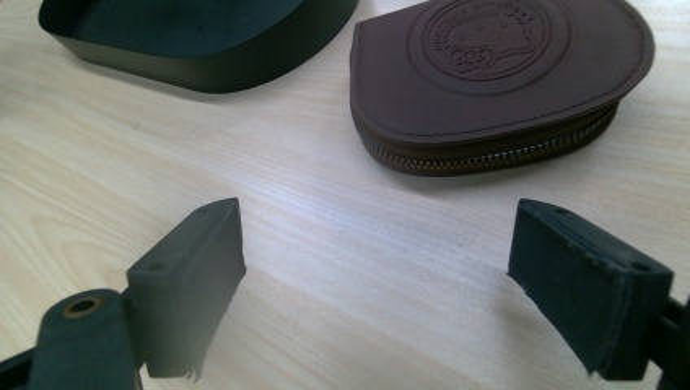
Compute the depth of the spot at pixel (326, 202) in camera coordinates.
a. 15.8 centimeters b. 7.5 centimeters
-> a
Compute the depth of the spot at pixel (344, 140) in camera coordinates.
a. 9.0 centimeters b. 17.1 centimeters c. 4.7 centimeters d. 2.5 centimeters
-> b
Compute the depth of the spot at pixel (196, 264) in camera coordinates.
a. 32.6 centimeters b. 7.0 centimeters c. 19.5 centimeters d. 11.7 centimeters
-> b
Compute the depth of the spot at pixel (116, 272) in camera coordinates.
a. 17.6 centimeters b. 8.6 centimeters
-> a
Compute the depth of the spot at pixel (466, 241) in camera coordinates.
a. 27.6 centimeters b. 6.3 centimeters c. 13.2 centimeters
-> c
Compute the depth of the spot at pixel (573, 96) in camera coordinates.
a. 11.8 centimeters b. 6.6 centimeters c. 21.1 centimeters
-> a
